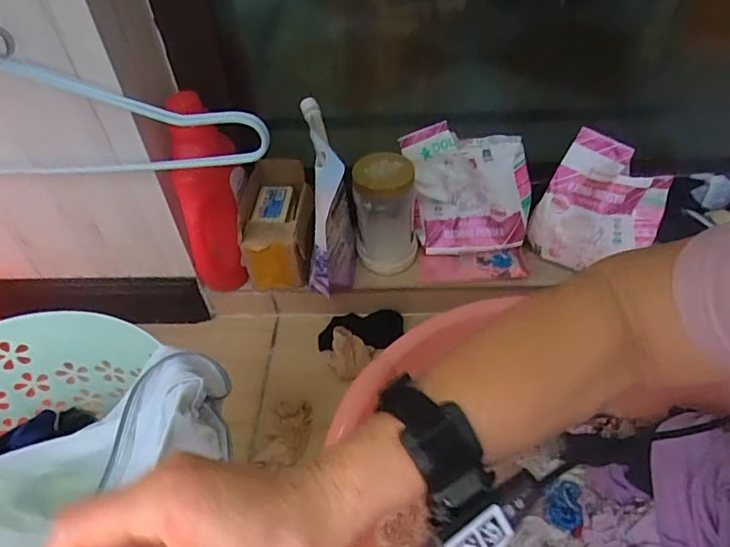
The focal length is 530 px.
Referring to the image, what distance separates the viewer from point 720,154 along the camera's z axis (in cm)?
93.7

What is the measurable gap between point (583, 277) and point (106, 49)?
57.0cm

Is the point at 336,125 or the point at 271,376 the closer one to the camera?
the point at 271,376

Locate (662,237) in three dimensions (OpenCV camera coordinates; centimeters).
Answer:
(46.2, -5.6, 82.2)

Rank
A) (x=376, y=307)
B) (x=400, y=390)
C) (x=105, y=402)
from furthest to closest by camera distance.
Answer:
(x=376, y=307), (x=105, y=402), (x=400, y=390)

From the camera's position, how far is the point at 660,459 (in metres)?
0.52

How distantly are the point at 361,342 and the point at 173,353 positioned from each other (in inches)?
14.86

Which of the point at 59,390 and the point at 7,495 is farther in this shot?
the point at 59,390

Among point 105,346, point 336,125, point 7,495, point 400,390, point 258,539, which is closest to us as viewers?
point 258,539

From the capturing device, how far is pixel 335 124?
1309 millimetres

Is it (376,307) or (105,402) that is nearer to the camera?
(105,402)

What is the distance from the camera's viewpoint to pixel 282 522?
0.24 meters

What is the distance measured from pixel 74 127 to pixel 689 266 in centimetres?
68.2

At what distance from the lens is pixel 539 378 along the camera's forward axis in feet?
0.96

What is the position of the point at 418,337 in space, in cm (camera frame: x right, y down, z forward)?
(6.4, 7.7, 64.2)

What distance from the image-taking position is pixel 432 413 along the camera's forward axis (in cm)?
28.0

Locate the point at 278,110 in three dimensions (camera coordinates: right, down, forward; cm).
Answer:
(-20.2, -38.3, 123.9)

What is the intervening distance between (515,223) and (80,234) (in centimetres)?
65.7

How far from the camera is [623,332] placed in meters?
0.30

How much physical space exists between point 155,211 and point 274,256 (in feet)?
0.59

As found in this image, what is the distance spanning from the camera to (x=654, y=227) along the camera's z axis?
0.81 m

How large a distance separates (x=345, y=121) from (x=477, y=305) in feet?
2.56

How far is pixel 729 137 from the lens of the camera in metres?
0.93
